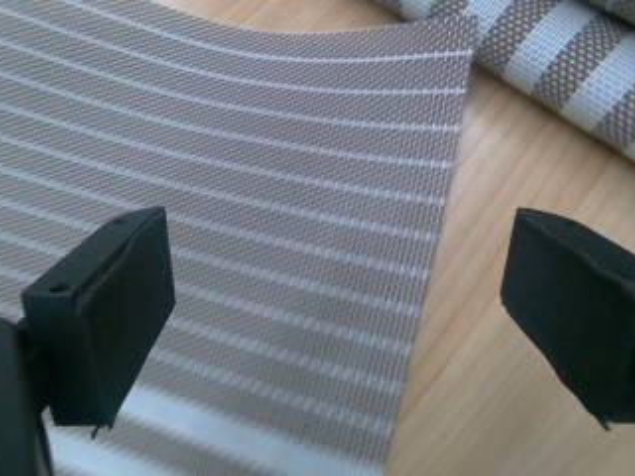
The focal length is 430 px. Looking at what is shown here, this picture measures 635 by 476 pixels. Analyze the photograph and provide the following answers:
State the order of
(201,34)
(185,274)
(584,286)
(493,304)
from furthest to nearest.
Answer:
(201,34) → (185,274) → (493,304) → (584,286)

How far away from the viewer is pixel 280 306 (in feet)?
0.506

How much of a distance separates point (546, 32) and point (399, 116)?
0.053 meters

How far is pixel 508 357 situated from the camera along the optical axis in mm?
136

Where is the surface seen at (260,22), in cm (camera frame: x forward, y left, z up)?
(18.8, 2.5, 9.4)

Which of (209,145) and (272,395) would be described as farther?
(209,145)

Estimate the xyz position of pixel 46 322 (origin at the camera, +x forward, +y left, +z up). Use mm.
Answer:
(66, 42, -13)

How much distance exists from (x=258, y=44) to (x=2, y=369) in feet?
0.538

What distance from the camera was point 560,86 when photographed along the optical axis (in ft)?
0.449

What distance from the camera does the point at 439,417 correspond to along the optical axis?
0.136m

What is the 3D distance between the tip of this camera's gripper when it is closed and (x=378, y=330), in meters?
0.047

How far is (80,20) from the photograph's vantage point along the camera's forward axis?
0.209 meters

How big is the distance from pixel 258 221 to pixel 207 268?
27mm

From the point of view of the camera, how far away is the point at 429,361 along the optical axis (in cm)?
14.0

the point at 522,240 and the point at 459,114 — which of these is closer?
the point at 522,240

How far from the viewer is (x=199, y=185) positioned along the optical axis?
0.568 feet

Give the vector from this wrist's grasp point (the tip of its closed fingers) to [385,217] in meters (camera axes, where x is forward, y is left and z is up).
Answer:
(0.044, -0.016, 0.010)

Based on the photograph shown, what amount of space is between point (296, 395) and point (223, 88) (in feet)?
0.418

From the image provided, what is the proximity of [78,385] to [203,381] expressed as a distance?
0.087 metres

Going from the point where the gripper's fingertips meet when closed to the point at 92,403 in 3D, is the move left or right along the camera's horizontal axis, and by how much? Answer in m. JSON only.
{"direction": "left", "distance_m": 0.046}

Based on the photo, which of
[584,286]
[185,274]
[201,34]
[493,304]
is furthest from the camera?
[201,34]

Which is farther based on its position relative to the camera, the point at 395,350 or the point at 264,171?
the point at 264,171

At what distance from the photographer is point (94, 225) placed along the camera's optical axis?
17.7 centimetres

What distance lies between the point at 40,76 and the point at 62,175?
58 mm

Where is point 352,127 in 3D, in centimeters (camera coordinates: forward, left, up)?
(16.7, -1.3, 4.3)

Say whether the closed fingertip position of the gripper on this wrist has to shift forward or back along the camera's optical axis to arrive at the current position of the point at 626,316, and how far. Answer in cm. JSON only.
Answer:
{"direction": "back", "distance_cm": 4.3}

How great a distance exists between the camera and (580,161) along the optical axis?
0.148 metres
